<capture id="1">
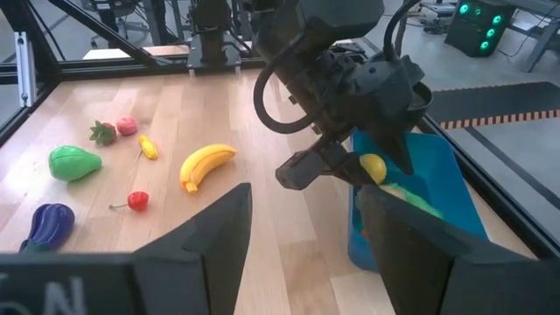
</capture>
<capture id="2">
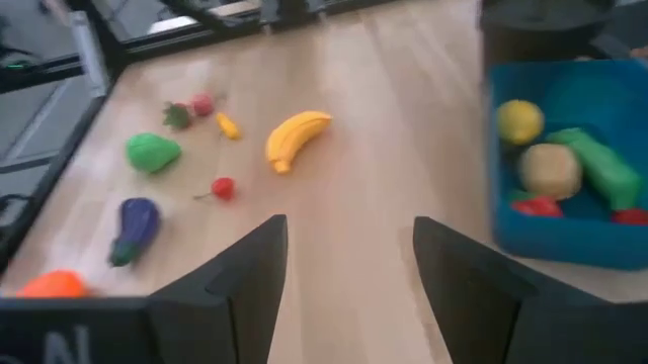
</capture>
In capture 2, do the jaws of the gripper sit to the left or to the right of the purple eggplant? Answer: right
